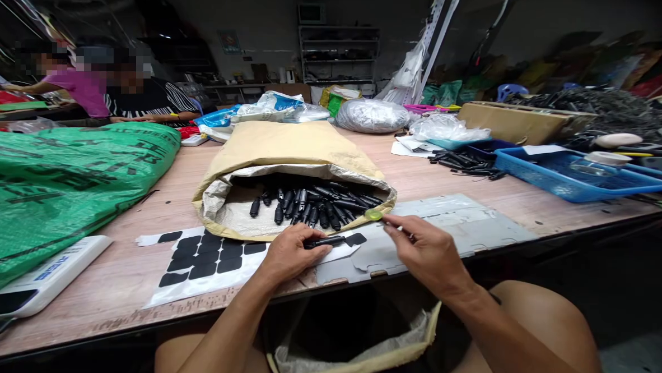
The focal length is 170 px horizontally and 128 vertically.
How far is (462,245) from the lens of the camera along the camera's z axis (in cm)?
34.0

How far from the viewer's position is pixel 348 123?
0.923m

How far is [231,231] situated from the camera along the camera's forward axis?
33.2cm

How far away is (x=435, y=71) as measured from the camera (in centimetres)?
358.6

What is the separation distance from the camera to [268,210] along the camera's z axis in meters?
0.416

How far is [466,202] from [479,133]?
426 millimetres

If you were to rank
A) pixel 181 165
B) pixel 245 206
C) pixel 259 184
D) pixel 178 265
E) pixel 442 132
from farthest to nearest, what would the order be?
pixel 442 132, pixel 181 165, pixel 259 184, pixel 245 206, pixel 178 265

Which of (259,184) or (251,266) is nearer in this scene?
(251,266)

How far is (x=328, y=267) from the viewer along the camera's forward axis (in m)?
0.296

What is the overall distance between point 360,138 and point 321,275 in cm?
78.8

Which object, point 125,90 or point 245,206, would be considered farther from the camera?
point 125,90

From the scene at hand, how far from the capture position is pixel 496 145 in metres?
0.709

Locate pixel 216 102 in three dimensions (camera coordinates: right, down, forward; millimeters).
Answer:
(-2141, -2058, 3070)

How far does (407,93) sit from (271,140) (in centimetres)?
122.2

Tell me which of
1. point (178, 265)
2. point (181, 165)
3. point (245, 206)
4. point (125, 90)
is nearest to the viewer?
point (178, 265)

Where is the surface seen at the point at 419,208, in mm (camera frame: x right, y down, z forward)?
(211, 67, 430)

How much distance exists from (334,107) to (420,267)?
1303mm

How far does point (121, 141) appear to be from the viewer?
516 mm

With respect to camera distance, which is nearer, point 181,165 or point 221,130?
point 181,165

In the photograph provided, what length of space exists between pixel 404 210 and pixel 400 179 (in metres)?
0.169

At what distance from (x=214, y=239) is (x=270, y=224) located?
0.373 feet

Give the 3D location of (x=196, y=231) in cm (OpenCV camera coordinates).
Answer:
(-28.7, 12.6, 36.2)

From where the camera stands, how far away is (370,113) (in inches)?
33.71
